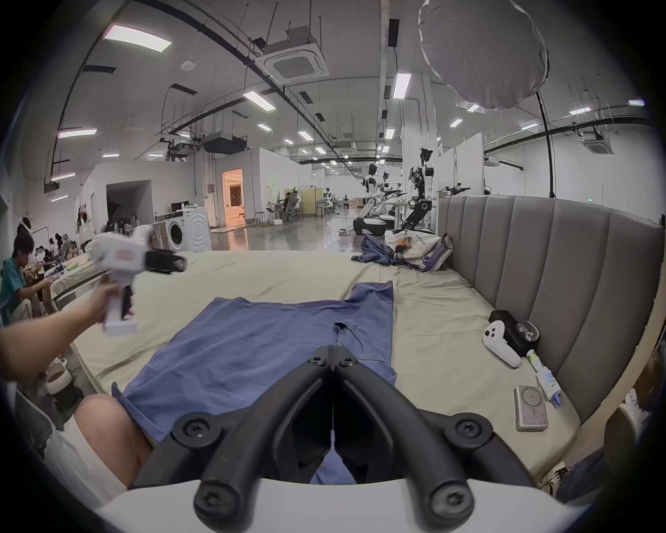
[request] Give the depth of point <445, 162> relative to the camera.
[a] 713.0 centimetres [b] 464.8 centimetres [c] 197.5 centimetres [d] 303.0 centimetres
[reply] d
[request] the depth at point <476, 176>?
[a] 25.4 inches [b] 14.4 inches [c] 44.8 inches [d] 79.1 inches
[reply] d
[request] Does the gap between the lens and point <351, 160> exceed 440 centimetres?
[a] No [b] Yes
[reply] b
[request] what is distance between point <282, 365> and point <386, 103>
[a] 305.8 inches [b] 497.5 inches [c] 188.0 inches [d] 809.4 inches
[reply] a
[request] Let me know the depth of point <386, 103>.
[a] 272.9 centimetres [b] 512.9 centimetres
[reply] b
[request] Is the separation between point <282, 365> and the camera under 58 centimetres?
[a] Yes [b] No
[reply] a
